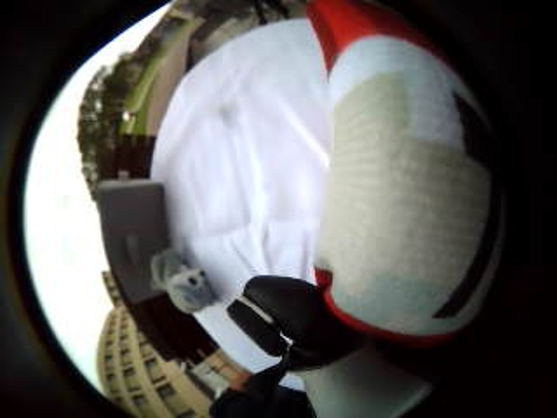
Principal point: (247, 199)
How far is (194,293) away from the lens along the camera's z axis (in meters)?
0.169

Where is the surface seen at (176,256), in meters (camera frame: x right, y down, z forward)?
(-0.136, 0.109, 0.228)

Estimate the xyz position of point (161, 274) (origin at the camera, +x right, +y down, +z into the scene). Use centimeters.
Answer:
(-16.4, 14.2, 20.7)

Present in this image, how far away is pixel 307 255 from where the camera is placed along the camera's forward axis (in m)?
0.100

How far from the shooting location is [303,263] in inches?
4.01

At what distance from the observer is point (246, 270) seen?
144 mm

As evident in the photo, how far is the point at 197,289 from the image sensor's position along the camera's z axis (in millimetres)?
176

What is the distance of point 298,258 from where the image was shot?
10.5cm

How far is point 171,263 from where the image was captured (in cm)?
21.3

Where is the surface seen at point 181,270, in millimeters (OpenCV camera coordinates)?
(-122, 132, 217)

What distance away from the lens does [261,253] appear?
0.412 ft

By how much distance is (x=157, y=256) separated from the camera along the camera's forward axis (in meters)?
0.219
